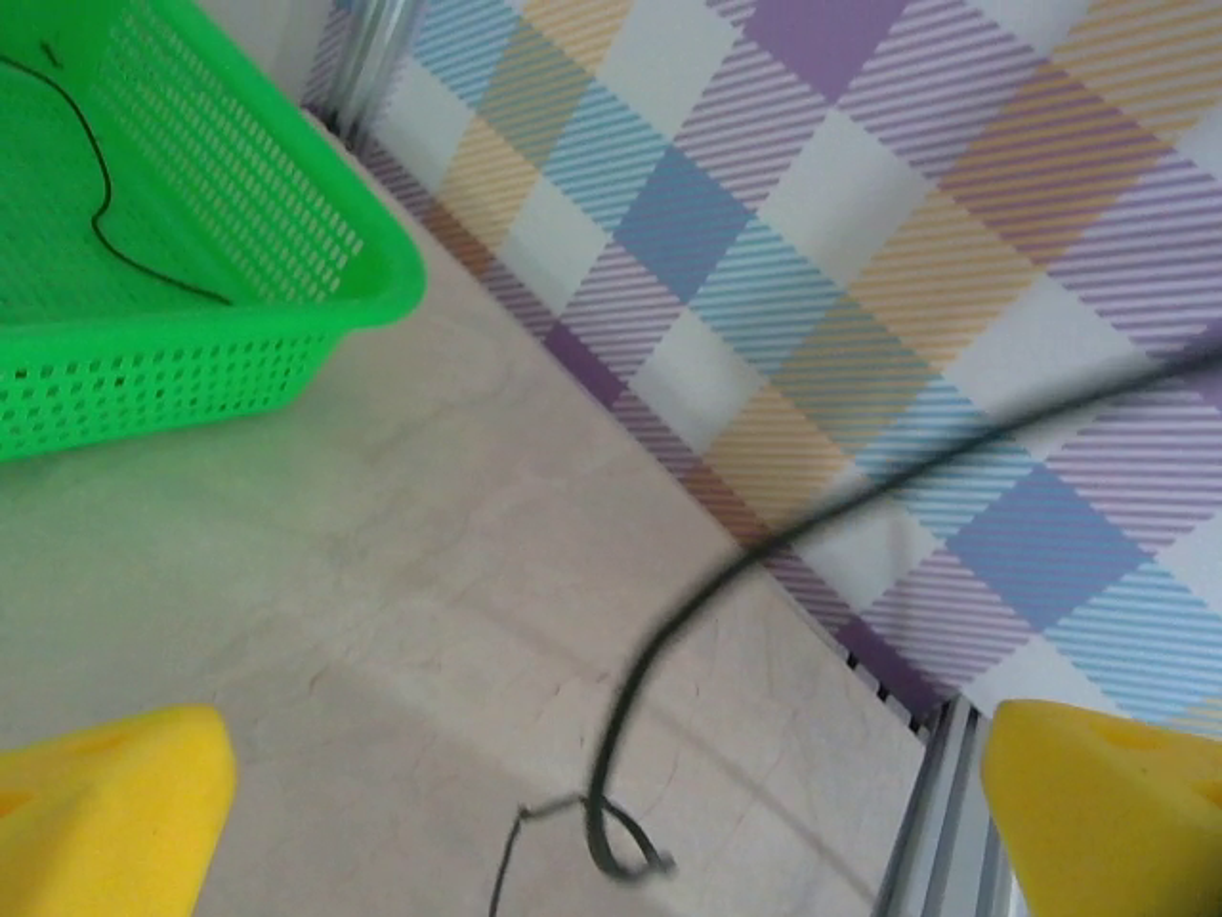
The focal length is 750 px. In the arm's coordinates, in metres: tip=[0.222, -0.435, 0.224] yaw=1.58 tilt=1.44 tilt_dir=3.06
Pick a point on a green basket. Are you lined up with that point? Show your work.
Green basket: at (239, 205)
Going straight down, the gripper lands: below the image
Gap right in the image ~ -0.149 m
Gap up in the image ~ 0.368 m
Image right, in the arm's axes = (cos(yaw), sin(yaw)) = (cos(1.58), sin(1.58)) = (-0.009, 1.000)
Image up, in the arm's axes = (-sin(yaw), cos(yaw)) = (-1.000, -0.009)
Move = gap right * image right + gap up * image up = -0.149 * (-0.009, 1.000) + 0.368 * (-1.000, -0.009) = (-0.367, -0.152) m
Goal = tip + move = (0.222, -0.435) + (-0.367, -0.152) = (-0.145, -0.587) m
Length of the move = sqrt((-0.367)**2 + (-0.152)**2) = 0.397 m
Lined up (within 0.02 m)? 0.397 >= 0.02, so no
